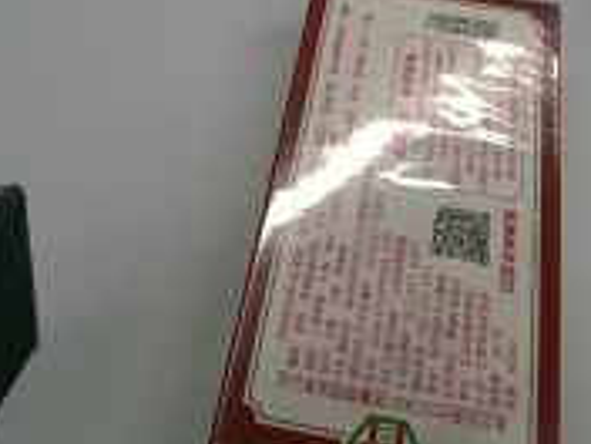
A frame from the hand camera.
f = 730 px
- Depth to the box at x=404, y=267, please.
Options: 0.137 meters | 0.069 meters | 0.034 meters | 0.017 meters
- 0.137 meters
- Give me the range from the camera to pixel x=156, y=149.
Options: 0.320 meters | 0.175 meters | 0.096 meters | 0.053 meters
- 0.175 meters
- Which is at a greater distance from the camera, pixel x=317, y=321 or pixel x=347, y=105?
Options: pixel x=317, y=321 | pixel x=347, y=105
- pixel x=347, y=105
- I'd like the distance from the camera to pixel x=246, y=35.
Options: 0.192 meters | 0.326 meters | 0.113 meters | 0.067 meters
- 0.192 meters
